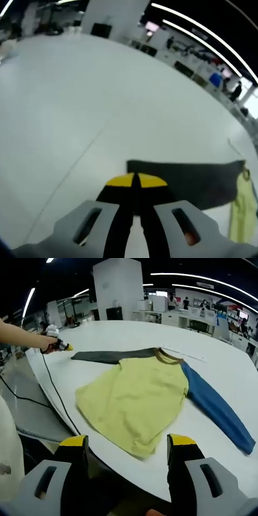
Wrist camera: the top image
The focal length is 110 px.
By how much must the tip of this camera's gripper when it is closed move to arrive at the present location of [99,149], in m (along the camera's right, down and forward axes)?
(-0.048, -0.016, 0.041)

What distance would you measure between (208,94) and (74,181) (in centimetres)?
99.9

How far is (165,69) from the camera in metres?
0.632

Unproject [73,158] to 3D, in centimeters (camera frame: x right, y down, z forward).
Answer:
(-7.8, 4.1, 14.3)

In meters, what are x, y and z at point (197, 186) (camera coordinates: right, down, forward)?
(0.130, 0.114, 0.171)

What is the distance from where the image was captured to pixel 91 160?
15.1 cm

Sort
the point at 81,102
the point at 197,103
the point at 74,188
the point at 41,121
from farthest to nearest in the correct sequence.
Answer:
the point at 197,103
the point at 81,102
the point at 41,121
the point at 74,188

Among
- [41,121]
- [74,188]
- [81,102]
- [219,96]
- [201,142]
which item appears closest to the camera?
[74,188]

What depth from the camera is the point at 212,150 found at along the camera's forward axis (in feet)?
0.871

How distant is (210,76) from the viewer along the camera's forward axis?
1.684 meters

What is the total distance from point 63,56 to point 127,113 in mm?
366

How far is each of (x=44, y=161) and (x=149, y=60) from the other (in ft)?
2.455

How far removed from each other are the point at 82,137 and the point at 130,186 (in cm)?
11.6

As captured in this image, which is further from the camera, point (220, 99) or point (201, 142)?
point (220, 99)

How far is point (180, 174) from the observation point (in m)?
0.180

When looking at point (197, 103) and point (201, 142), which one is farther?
point (197, 103)

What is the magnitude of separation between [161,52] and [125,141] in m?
2.155

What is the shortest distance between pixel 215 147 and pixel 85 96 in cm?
39.2

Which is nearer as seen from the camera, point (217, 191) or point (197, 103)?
point (217, 191)

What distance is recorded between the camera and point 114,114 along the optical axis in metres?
0.221

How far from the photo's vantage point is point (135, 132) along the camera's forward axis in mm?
213

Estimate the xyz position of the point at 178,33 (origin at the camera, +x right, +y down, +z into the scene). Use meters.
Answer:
(2.515, -5.055, 3.997)

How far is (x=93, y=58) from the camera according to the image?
375 millimetres

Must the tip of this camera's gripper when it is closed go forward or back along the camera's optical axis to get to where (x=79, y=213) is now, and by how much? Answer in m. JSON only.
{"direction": "back", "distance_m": 0.076}

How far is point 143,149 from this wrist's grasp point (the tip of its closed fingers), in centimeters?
7.1

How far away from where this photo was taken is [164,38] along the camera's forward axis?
5.091ft

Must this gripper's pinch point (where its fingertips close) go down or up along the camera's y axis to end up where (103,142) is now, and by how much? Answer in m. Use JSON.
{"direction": "up", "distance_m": 0.026}
